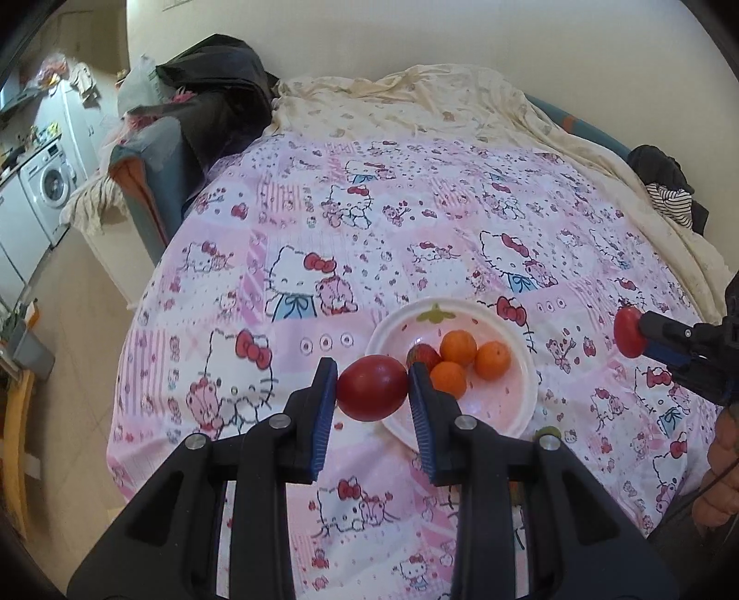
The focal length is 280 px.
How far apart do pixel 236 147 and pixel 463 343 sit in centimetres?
88.6

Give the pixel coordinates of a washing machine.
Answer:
[48,184]

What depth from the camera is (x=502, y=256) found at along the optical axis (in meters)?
0.420

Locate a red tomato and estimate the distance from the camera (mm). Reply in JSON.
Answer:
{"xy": [372, 387], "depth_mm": 111}

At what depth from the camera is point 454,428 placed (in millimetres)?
75

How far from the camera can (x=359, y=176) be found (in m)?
0.555

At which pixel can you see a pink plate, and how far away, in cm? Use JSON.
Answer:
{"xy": [485, 402], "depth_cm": 28.6}

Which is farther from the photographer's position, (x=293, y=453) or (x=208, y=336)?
(x=208, y=336)

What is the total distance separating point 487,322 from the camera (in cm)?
33.9

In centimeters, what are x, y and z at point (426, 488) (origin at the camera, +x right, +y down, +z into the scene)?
(5.1, 17.9, 21.8)

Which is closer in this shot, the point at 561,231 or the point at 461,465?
the point at 461,465

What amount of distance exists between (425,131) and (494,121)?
435mm

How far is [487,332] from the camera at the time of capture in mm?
334

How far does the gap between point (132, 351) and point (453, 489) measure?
37.4 centimetres

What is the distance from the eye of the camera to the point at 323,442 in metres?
0.081

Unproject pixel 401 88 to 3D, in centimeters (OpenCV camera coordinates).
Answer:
(14.3, -99.0, 108.7)

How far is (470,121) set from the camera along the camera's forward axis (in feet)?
3.216

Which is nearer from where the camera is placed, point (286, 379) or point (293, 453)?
point (293, 453)

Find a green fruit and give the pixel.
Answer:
(547, 431)

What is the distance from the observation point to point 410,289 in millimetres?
362

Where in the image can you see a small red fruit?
(423, 355)

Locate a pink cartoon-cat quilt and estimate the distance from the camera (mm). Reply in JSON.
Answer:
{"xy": [415, 222], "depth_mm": 474}

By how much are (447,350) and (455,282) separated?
0.376 feet
